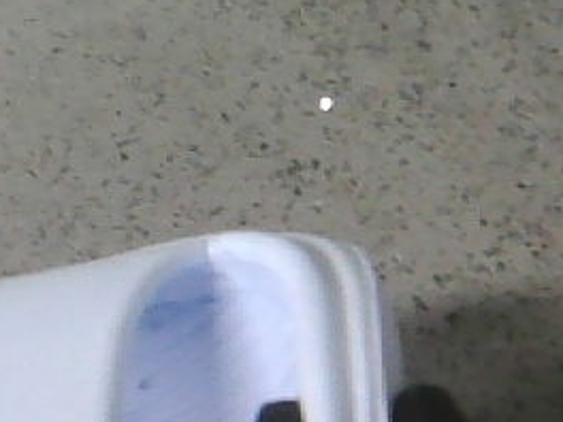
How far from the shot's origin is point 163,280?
5.69 inches

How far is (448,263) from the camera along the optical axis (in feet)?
0.870

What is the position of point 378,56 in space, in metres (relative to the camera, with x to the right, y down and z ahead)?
(0.030, -0.047, 0.316)

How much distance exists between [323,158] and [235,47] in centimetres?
7.0

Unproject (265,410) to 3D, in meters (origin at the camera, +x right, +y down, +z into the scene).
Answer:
(-0.002, 0.021, 0.110)

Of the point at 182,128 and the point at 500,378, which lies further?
the point at 182,128

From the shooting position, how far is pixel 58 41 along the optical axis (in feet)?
1.415

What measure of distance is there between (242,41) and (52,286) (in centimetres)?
21.6

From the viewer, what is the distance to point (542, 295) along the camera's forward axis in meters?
0.245

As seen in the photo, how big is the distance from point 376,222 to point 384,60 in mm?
56

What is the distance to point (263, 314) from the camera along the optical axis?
134 millimetres

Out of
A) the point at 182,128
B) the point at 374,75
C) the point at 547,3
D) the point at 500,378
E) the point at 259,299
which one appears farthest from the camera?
the point at 182,128

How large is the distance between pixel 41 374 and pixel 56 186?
0.814 feet

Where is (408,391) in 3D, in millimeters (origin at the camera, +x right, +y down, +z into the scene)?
(14, 19, 112)

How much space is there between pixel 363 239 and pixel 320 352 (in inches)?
7.02

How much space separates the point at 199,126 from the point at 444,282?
0.399 feet

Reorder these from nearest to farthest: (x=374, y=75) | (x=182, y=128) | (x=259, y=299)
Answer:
1. (x=259, y=299)
2. (x=374, y=75)
3. (x=182, y=128)

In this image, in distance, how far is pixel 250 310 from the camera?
140 millimetres

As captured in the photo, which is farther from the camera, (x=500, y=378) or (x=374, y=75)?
(x=374, y=75)

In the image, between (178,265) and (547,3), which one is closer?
(178,265)

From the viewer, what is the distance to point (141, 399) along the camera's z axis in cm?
14.3

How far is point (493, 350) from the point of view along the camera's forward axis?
0.806ft

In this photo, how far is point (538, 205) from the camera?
257 millimetres
